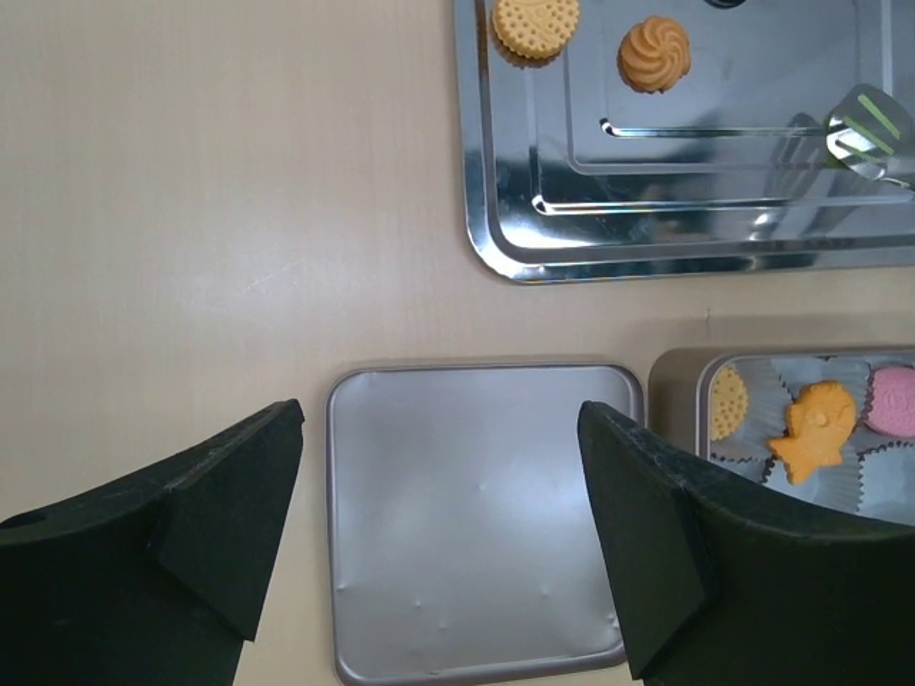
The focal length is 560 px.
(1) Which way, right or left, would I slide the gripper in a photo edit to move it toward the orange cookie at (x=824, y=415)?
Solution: right
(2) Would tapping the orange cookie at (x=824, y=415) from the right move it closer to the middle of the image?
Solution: yes
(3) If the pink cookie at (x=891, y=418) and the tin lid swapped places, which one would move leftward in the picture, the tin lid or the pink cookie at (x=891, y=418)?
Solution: the pink cookie
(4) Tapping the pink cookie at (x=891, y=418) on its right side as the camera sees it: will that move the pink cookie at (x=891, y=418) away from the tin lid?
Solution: no
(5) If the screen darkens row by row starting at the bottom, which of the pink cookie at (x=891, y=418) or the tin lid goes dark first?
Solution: the tin lid
